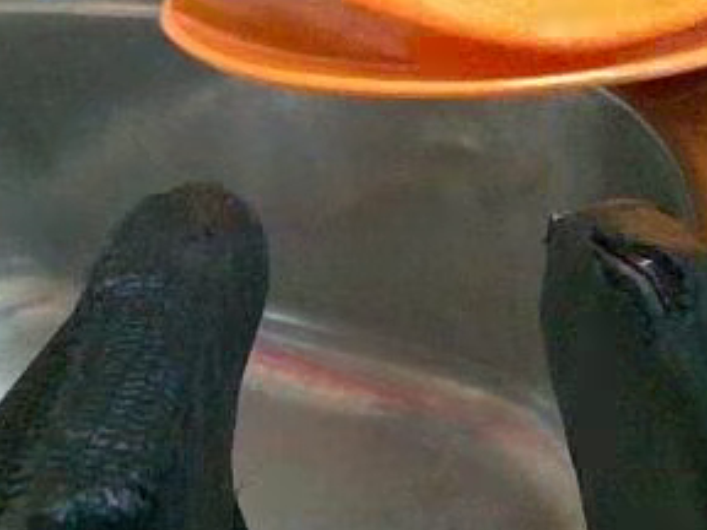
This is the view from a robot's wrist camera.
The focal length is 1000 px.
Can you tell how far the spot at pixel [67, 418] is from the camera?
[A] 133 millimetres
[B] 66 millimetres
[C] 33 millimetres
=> B
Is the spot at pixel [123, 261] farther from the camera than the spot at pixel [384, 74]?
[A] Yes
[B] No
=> B
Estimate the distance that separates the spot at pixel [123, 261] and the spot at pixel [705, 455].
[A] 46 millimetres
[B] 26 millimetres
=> A
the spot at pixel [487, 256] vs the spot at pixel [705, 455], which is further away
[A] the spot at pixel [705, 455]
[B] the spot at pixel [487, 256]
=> B
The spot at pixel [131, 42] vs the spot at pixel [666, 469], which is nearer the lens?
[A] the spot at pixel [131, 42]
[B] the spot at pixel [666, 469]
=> B
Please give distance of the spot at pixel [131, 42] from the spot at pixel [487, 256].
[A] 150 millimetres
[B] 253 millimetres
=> A
